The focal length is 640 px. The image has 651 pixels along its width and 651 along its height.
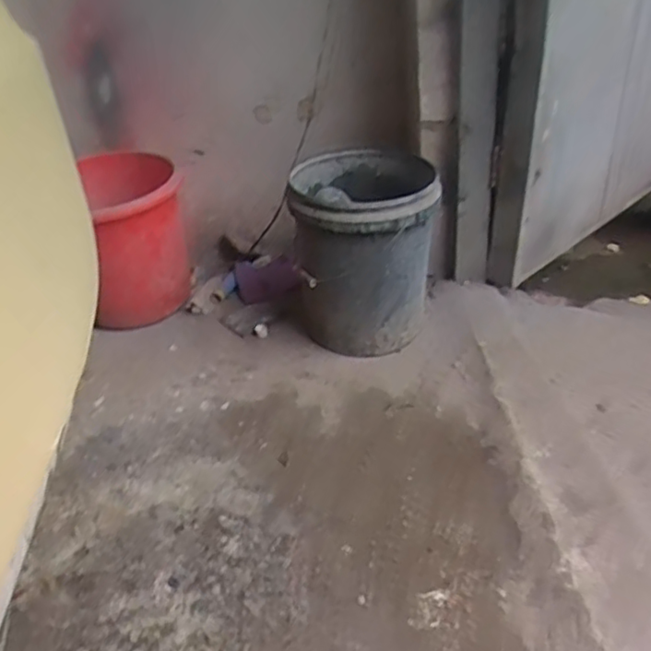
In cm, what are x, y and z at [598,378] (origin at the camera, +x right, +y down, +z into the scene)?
(56.9, 11.0, 132.8)

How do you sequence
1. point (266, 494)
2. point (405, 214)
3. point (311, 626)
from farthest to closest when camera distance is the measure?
point (405, 214), point (266, 494), point (311, 626)

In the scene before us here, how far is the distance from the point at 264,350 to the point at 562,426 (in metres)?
0.66

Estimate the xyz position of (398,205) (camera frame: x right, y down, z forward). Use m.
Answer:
(0.139, -0.229, 1.212)

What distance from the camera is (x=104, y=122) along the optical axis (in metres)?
1.75

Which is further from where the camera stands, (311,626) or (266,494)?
(266,494)

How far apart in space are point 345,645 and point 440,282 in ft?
3.29

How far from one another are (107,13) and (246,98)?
0.38 metres

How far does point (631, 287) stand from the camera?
2.02m

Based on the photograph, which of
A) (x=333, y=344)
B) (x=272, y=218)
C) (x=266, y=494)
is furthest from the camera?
(x=272, y=218)

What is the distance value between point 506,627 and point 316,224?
2.535ft

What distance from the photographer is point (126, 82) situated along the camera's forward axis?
1675mm

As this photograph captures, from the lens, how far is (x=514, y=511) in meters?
1.02

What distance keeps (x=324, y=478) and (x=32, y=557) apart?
1.614ft

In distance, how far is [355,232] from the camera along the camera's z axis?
48.13 inches

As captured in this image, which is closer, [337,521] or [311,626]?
[311,626]

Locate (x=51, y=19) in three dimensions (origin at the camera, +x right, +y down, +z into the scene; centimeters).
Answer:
(-68.3, -76.1, 158.7)

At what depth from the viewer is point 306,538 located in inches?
39.87

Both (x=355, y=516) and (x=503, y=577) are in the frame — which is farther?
(x=355, y=516)

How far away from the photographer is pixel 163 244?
154.5 centimetres

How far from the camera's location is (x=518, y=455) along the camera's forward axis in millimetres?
1112

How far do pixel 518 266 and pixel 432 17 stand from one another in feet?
2.02

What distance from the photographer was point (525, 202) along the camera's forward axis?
62.37 inches
